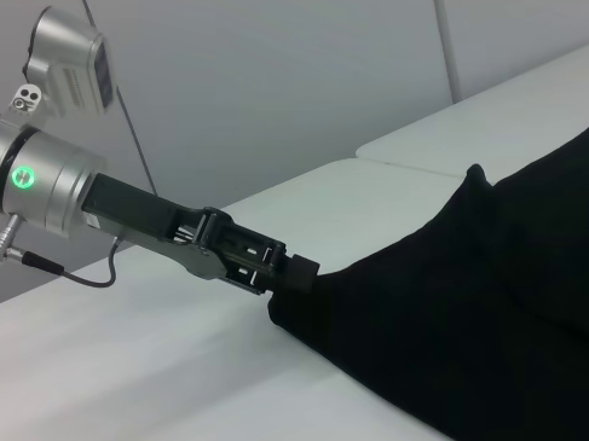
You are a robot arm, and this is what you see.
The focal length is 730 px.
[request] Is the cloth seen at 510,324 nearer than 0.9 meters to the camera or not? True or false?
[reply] true
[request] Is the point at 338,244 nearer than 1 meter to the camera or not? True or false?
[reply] true
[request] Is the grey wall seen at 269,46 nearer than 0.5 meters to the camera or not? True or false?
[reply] false
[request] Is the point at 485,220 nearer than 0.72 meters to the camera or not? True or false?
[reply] true
